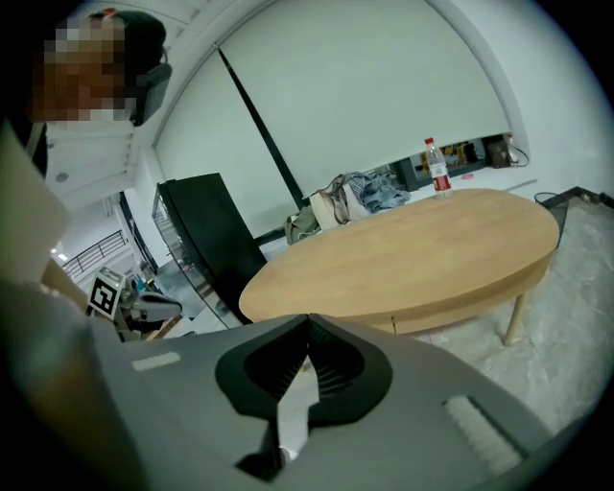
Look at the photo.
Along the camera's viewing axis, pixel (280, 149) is 1.00 m out.
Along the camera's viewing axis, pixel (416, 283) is 0.21 m out.
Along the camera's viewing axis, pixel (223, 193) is 0.78 m out.
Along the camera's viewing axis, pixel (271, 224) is 1.30 m out.
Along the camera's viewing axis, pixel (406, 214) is 0.45 m out.
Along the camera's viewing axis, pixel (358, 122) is 0.75 m out.
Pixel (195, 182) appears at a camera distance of 0.63 m.
